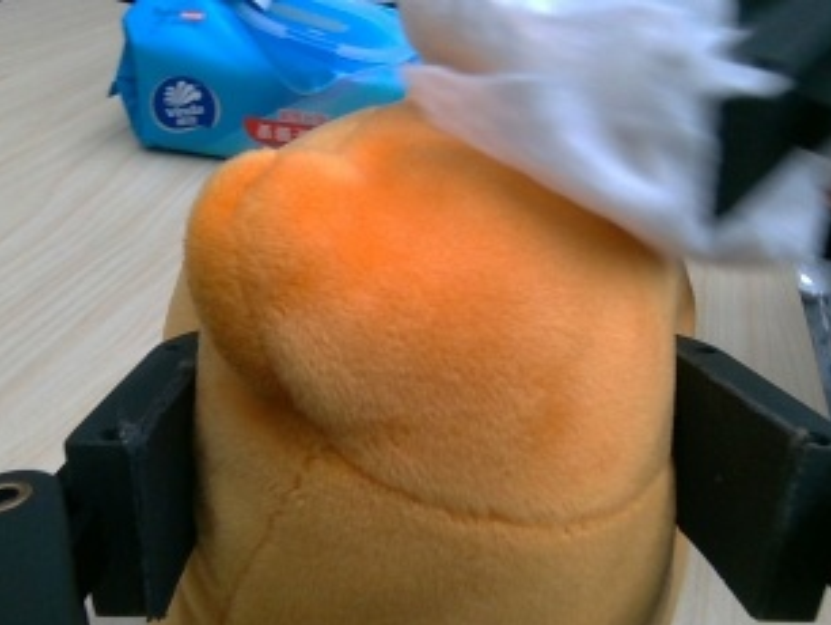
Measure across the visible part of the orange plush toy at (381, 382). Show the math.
Real size ≈ 6.2 cm
Edge pixels: (196, 373), (673, 397)
Size in the image = √((673 − 196)² + (397 − 373)²) = 478 px
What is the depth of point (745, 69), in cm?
6.6
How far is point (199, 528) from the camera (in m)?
0.079
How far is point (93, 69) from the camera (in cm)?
39.5
